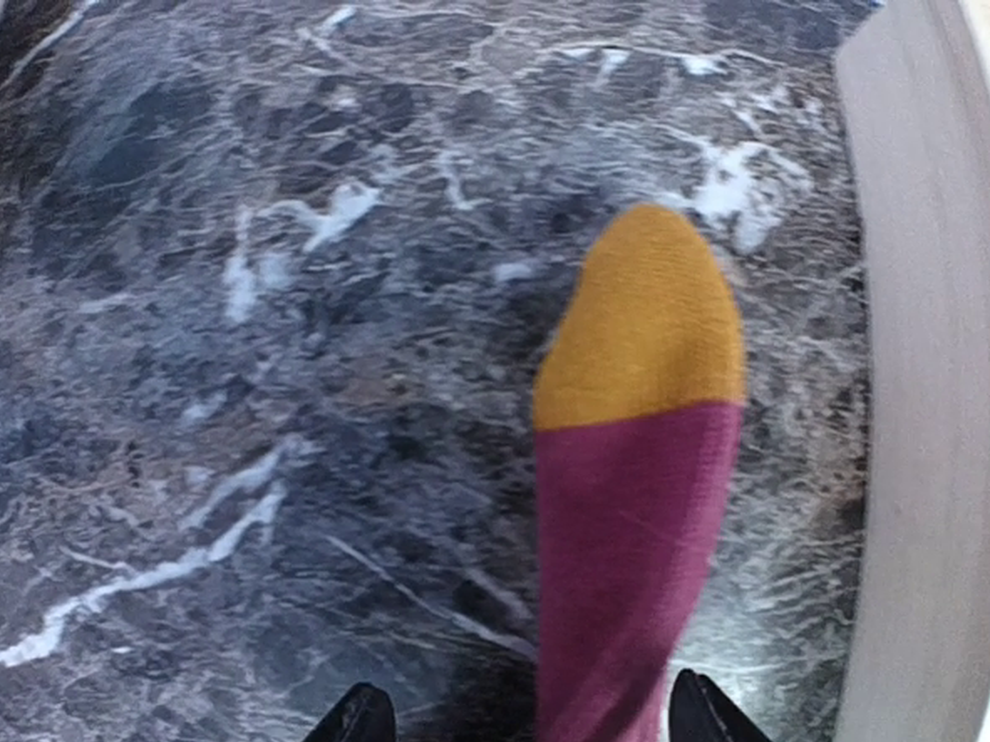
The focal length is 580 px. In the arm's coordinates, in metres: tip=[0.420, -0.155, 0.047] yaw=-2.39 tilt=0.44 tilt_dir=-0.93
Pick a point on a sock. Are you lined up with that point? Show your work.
Sock: pixel (642, 372)
Spot straight below the gripper: (521, 634)
Offset right in the image ~ 0.020 m
Offset up in the image ~ 0.058 m
Image right, in the arm's axes = (cos(yaw), sin(yaw)) = (cos(-2.39), sin(-2.39)) = (-0.731, -0.683)
Image up, in the arm's axes = (-sin(yaw), cos(yaw)) = (0.683, -0.731)
Move = offset right * image right + offset up * image up = 0.020 * (-0.731, -0.683) + 0.058 * (0.683, -0.731) = (0.025, -0.056) m
Target = tip + move = (0.420, -0.155) + (0.025, -0.056) = (0.445, -0.211) m
Distance to move = sqrt(0.025**2 + (-0.056)**2) = 0.061 m
Lined up (within 0.02 m)? 0.061 >= 0.02, so no
